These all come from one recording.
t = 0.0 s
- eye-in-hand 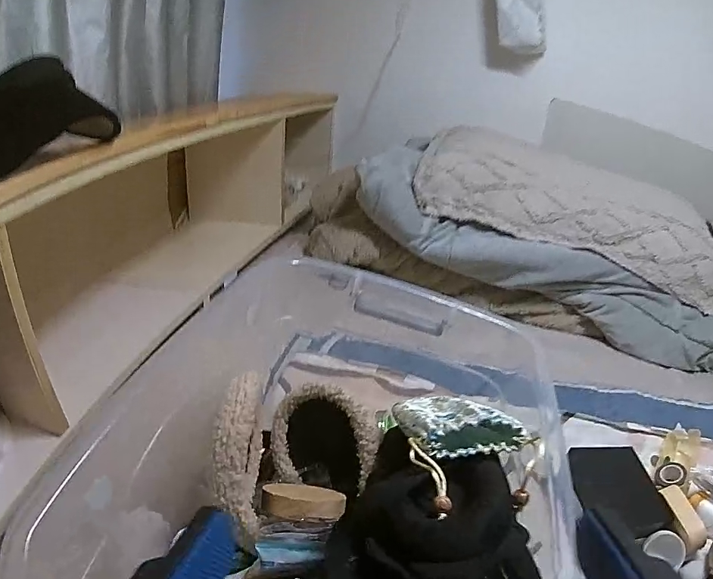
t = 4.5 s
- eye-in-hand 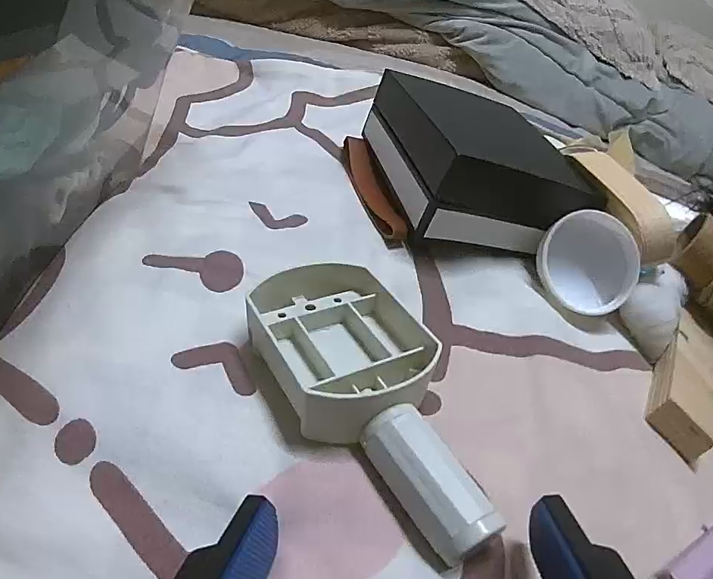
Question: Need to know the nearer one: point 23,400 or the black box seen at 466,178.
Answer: point 23,400

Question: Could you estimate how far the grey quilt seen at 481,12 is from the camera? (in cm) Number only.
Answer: 55.9

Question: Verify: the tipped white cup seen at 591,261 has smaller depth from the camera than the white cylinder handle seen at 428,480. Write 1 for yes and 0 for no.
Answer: 0

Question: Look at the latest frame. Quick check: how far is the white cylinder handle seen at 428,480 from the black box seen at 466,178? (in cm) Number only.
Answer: 12.9

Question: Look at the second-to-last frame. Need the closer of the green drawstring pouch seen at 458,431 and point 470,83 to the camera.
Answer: green drawstring pouch seen at 458,431

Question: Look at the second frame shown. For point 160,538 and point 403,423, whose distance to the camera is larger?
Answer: point 403,423

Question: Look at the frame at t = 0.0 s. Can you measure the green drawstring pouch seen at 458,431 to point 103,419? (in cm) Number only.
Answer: 22.3

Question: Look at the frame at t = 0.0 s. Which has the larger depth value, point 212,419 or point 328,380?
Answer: point 328,380

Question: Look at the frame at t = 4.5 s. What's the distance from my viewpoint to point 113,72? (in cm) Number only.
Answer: 17.2

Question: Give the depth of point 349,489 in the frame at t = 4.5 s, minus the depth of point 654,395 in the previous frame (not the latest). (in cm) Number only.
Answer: -50.9

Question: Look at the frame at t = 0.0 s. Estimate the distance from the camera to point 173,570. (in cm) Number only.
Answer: 7.8

